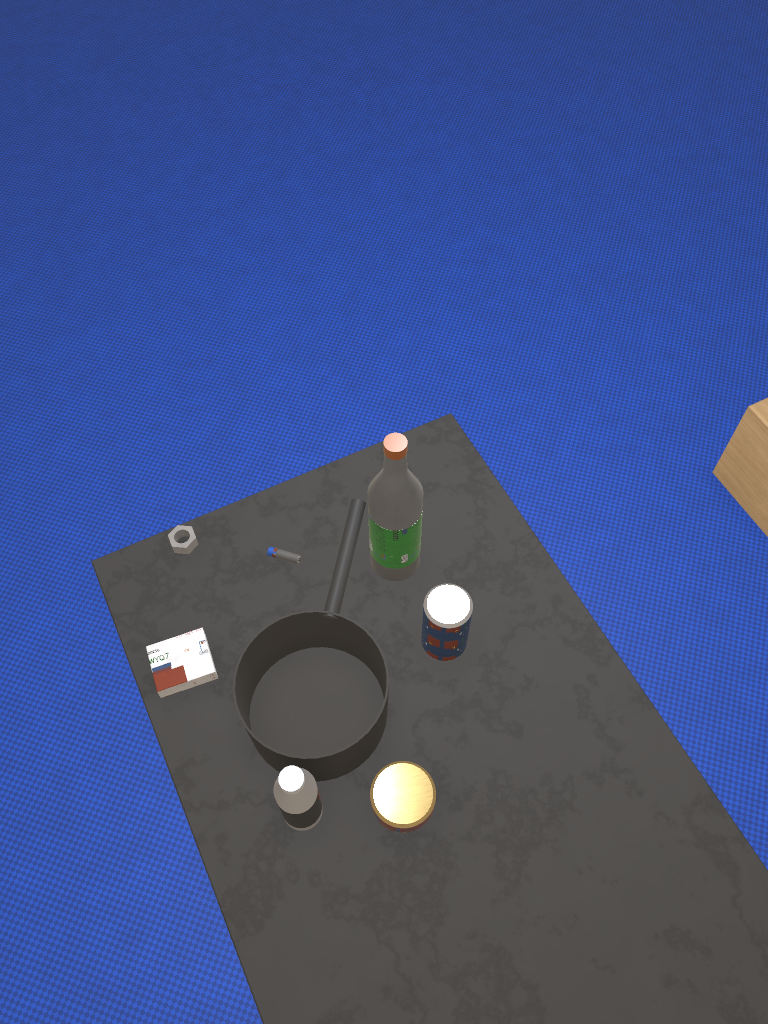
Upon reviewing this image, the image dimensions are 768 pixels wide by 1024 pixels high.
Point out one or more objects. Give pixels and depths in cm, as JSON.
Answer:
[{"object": "can", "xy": [446, 621], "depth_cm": 115.5}, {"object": "box", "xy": [181, 662], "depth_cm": 123.0}]

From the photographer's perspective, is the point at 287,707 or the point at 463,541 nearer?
the point at 287,707

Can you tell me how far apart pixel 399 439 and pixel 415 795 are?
1.492ft

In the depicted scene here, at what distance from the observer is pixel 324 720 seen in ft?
3.961

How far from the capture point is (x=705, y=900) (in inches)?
42.74

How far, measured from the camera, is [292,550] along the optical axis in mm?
1354

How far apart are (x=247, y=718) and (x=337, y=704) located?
0.410ft

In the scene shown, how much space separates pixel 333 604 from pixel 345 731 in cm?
17.8

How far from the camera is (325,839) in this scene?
3.701ft

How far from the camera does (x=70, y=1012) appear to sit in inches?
65.31

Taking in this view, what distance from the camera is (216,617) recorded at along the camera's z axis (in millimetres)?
1296

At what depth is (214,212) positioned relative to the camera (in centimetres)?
285.6

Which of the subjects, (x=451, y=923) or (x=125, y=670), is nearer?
(x=451, y=923)

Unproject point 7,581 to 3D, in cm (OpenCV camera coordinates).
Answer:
(-92.2, 17.0, 214.7)

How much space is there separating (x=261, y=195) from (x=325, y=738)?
7.226ft

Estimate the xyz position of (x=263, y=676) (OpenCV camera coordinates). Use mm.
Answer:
(-171, 233, 1242)

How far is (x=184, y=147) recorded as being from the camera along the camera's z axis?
3.037 meters

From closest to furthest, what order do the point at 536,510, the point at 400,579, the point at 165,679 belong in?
the point at 165,679 → the point at 400,579 → the point at 536,510
